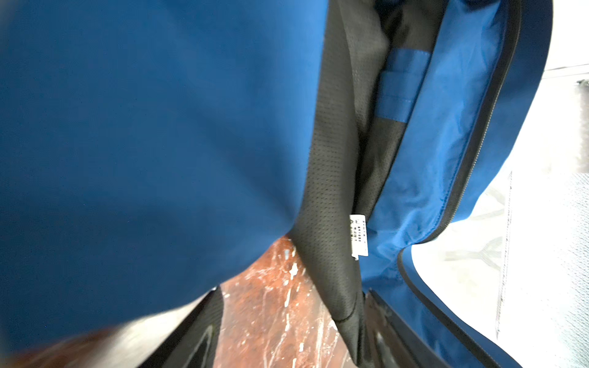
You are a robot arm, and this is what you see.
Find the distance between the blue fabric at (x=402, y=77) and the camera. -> 16.2 centimetres
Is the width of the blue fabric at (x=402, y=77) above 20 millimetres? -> yes
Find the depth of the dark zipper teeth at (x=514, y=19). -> 14.3 centimetres
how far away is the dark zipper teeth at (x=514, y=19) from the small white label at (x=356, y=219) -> 17.3 centimetres
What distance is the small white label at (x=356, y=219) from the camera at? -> 19.1 centimetres
